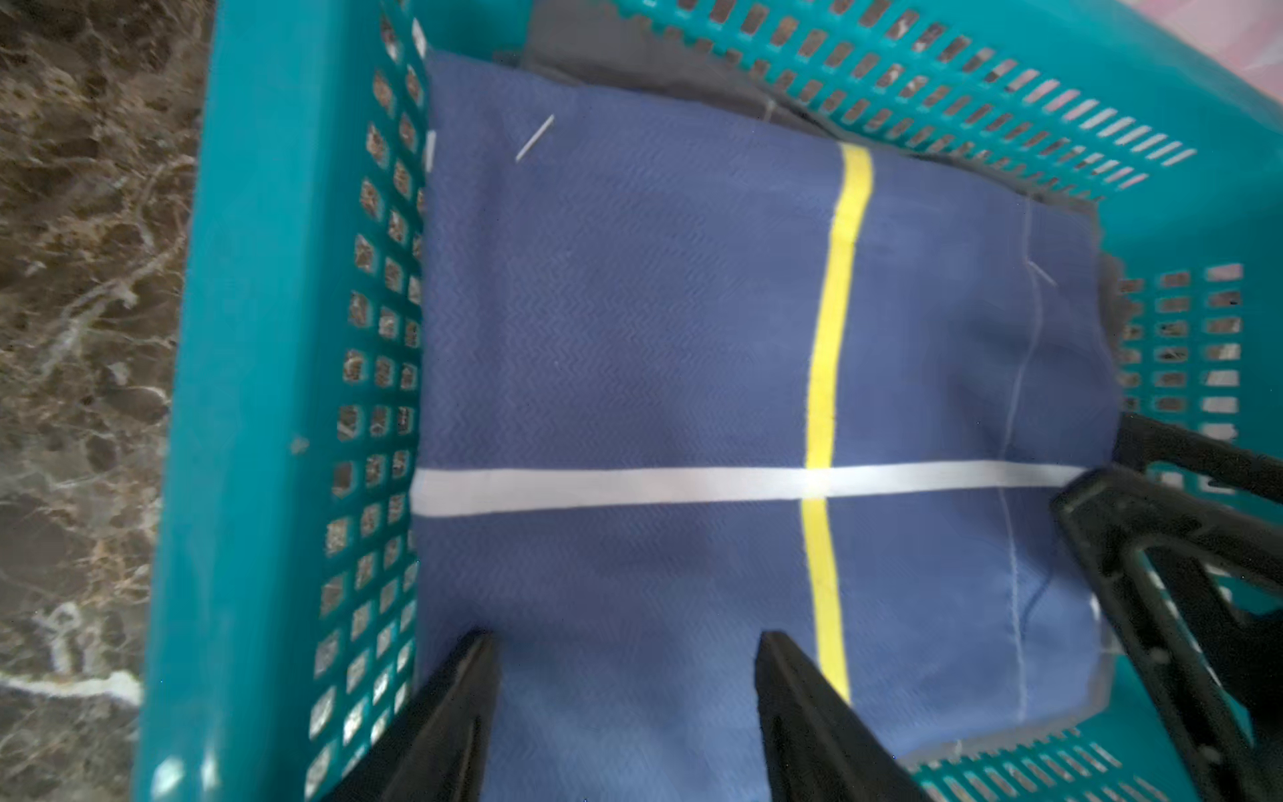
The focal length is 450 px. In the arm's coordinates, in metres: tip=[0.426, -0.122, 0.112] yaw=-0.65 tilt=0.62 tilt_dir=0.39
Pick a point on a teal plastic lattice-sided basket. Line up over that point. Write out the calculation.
Teal plastic lattice-sided basket: at (1049, 90)
Spot straight below the gripper: (625, 645)
Gap right in the picture ≈ 0.131 m
Gap up in the picture ≈ 0.140 m
Picture right, in the arm's axes = (cos(yaw), sin(yaw)) = (cos(-0.65), sin(-0.65)) = (0.796, -0.605)
Picture up, in the arm's axes = (-sin(yaw), cos(yaw)) = (0.605, 0.796)
Move = gap right × picture right + gap up × picture up = 0.131 × (0.796, -0.605) + 0.140 × (0.605, 0.796) = (0.189, 0.032) m
Goal = tip + move = (0.426, -0.122) + (0.189, 0.032) = (0.615, -0.090) m
Length of the move = √(0.189² + 0.032²) = 0.192 m
Lined up to begin with (within 0.02 m)? 0.192 ≥ 0.02, so no
